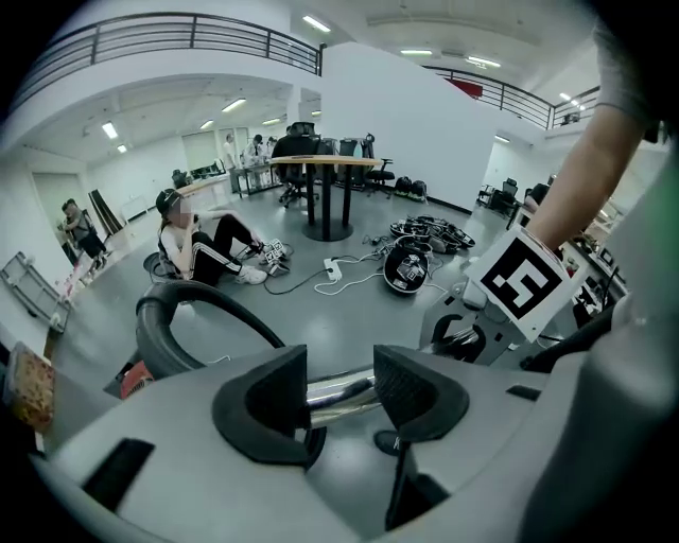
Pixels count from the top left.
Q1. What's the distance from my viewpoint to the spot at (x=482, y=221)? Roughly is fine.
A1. 104 inches

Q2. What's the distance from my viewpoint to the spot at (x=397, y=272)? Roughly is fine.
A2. 43 inches

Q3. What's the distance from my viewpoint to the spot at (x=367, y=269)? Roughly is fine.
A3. 49 inches

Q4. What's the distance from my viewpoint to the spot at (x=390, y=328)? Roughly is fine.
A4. 35 inches

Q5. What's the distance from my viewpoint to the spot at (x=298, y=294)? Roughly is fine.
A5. 41 inches

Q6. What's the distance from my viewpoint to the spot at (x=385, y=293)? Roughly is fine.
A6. 43 inches

